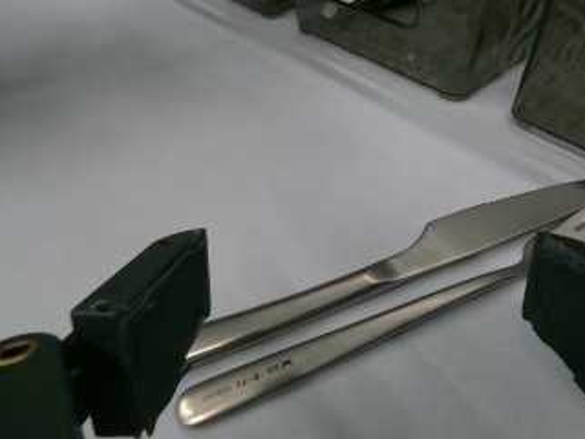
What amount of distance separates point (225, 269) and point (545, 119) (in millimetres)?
164

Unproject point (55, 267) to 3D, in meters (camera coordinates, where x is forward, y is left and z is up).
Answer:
(0.178, 0.100, -0.021)

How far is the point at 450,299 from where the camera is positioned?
0.135m

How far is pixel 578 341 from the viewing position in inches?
2.81

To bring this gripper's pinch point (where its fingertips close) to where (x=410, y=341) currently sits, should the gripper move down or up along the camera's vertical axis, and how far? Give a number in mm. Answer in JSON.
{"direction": "down", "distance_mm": 34}

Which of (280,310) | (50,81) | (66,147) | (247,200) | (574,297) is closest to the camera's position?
(574,297)

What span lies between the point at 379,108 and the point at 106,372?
7.63 inches

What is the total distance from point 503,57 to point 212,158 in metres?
0.171

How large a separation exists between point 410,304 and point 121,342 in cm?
10.0

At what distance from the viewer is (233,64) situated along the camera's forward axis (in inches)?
10.94

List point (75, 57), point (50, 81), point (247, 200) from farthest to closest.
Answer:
point (75, 57) → point (50, 81) → point (247, 200)

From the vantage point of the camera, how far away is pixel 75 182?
0.710 feet

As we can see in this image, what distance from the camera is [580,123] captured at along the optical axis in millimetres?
169

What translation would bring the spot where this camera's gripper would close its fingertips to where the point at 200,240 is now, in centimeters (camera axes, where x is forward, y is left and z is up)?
(-2.0, 3.9, 0.2)

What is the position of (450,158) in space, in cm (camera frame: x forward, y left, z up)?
(18.6, -7.7, 3.0)

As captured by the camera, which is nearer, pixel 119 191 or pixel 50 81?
pixel 119 191

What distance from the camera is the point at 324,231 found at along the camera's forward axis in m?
0.168

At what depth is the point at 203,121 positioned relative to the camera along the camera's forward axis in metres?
0.237

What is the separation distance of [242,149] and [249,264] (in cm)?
7.6

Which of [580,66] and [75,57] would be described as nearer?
[580,66]

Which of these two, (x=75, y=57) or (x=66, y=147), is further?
(x=75, y=57)

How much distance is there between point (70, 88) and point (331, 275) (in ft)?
0.791

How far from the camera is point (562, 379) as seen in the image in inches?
4.50

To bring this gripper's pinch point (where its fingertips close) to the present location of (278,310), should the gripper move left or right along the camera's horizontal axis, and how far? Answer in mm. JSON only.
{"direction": "left", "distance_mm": 23}

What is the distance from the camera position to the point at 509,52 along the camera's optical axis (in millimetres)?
214

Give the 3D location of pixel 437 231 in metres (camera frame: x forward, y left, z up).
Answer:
(0.155, -0.058, -0.005)

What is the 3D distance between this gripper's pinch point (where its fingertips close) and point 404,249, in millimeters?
52
